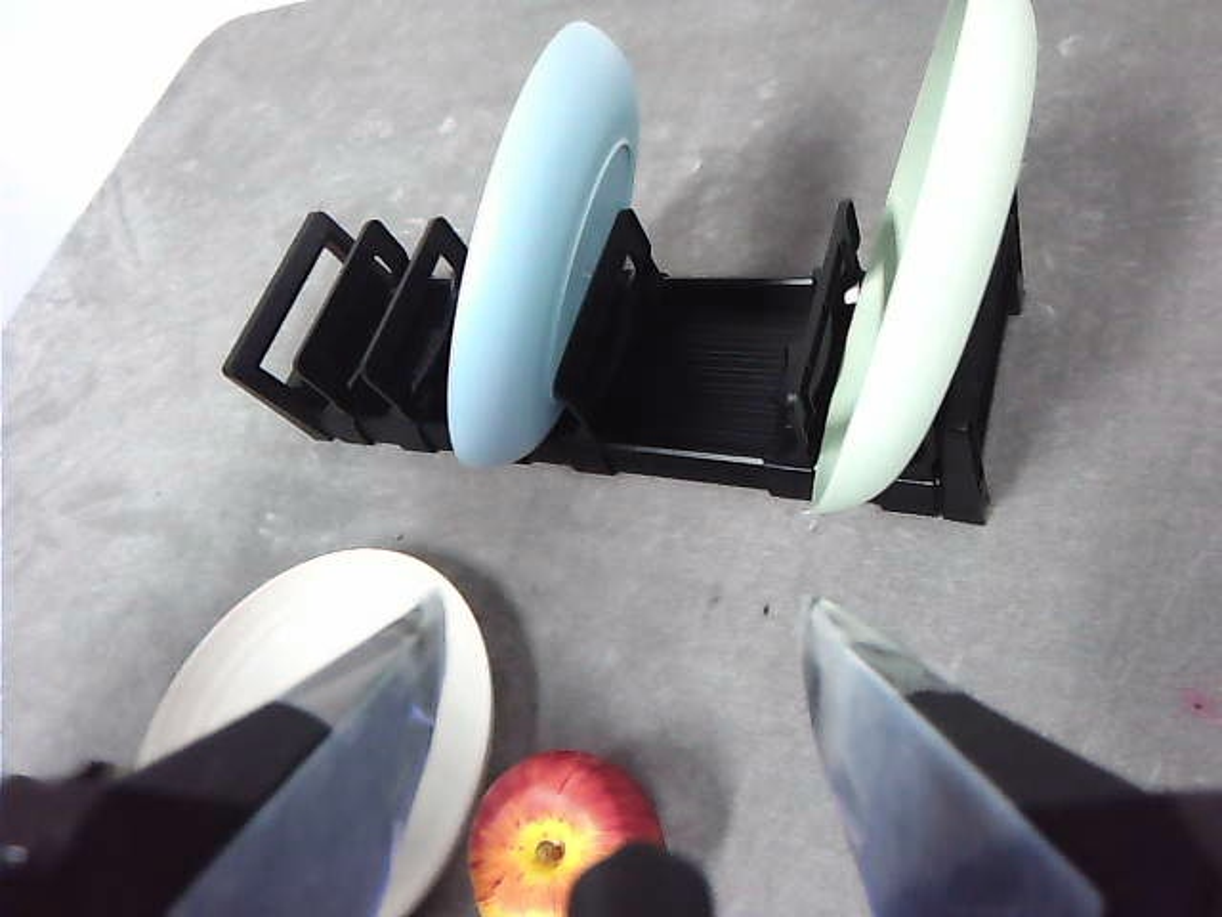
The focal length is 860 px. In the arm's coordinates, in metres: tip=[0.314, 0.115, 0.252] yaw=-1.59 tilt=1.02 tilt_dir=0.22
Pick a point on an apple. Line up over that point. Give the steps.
Apple: pixel (562, 810)
Where the gripper would land: (852, 875)
Error right in the picture ≈ -0.093 m
Error up in the picture ≈ 0.017 m
Picture right, in the arm's axes = (cos(yaw), sin(yaw)) = (cos(-1.59), sin(-1.59)) = (-0.019, -1.000)
Picture up, in the arm's axes = (-sin(yaw), cos(yaw)) = (1.000, -0.019)
Move = error right × picture right + error up × picture up = -0.093 × (-0.019, -1.000) + 0.017 × (1.000, -0.019) = (0.019, 0.093) m
New position = tip + move = (0.314, 0.115) + (0.019, 0.093) = (0.333, 0.208) m
Length of the move = √(0.019² + 0.093²) = 0.095 m
Lined up already (within 0.02 m)? 0.095 ≥ 0.02, so no
